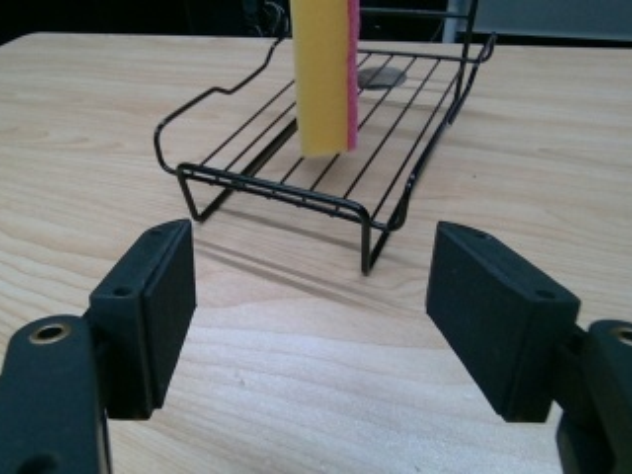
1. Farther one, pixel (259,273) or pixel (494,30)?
Pixel (494,30)
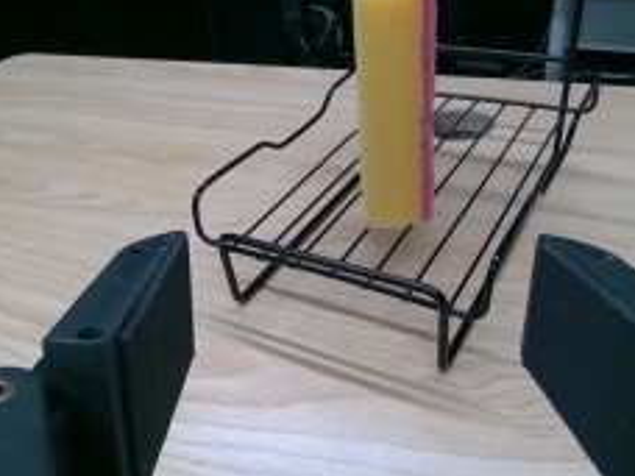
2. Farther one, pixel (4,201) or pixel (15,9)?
Pixel (15,9)
